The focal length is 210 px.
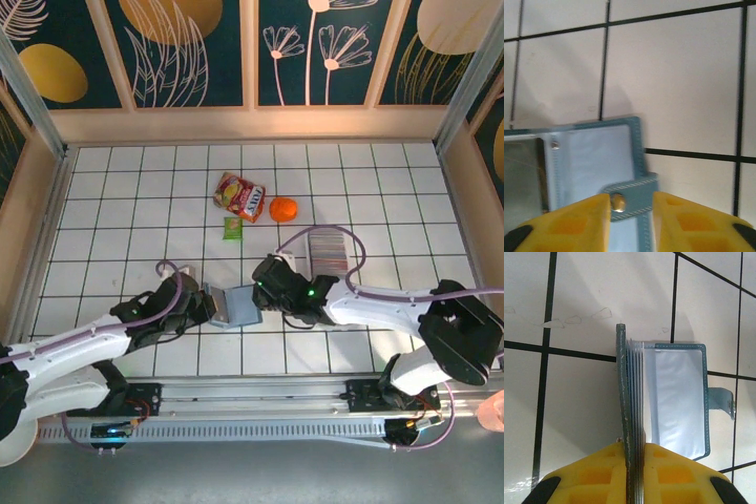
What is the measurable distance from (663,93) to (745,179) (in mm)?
77

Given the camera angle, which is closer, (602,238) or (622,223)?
(602,238)

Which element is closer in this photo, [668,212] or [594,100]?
[668,212]

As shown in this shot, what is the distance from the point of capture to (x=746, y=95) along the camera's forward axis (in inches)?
5.13

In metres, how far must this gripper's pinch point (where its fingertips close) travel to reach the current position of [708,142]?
0.071

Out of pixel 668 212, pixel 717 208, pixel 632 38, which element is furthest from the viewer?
pixel 632 38

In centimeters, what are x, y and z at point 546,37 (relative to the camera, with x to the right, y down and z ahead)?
(-7.9, -8.3, 19.3)

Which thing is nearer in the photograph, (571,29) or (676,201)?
(676,201)

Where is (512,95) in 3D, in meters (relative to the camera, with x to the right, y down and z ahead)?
(-0.117, -0.030, 0.203)

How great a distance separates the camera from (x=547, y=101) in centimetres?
18.7

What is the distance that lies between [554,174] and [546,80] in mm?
85

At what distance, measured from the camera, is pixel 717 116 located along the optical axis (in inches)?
5.34

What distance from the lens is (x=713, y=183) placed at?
0.133 metres

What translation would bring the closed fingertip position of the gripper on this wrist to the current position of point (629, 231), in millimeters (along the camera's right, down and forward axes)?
(-1, 39, 51)

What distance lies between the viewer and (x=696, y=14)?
0.145 metres

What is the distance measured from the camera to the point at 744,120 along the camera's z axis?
0.130 m

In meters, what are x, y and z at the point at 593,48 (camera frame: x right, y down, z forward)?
(-0.030, -0.065, 0.173)

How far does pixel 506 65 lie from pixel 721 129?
21.0cm

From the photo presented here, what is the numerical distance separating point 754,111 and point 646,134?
7.0cm

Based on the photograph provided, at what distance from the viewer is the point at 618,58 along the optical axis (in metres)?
0.164

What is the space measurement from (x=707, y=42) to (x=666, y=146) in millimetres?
76

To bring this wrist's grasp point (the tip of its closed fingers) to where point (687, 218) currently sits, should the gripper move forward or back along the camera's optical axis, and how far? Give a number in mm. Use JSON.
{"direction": "back", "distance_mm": 23}

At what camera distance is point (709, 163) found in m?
0.135

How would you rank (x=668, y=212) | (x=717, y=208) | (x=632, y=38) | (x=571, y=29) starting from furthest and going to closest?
(x=571, y=29)
(x=632, y=38)
(x=717, y=208)
(x=668, y=212)

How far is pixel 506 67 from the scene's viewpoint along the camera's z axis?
8.25 inches

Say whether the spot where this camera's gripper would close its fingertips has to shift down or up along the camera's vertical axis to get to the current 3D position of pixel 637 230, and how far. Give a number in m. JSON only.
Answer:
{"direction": "down", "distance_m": 0.039}

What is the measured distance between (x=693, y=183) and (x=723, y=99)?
58mm
